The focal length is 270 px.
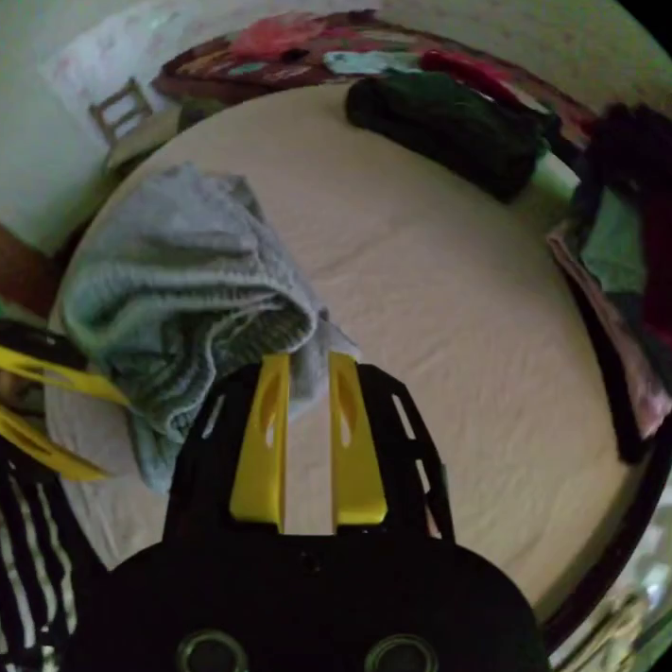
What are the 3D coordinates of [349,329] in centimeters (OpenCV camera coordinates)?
(1.6, -0.9, 33.1)

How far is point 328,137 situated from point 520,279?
0.447 meters

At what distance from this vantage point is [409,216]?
39.5 centimetres

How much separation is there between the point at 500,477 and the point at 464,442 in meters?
0.068

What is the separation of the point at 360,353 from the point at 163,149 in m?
0.718

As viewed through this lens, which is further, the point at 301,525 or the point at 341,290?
the point at 341,290

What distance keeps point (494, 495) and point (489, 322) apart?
219 millimetres

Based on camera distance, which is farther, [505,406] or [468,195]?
[468,195]

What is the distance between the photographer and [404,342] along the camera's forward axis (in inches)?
12.75

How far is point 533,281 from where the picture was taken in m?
0.355

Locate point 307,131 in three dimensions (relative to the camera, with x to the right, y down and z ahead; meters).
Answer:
(-0.049, -0.441, 0.481)

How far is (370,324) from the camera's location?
1.094ft

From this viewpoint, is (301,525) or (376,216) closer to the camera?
(301,525)

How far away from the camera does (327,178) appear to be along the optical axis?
1.409 feet

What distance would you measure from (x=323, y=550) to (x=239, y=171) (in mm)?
575

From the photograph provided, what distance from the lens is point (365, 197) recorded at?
0.411 meters

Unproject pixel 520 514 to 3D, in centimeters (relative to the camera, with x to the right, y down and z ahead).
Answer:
(23.7, 21.1, 23.9)

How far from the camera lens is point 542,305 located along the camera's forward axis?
339 millimetres

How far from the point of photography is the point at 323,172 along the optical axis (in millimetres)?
435

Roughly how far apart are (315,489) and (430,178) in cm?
52.2

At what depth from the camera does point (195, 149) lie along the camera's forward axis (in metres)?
0.492
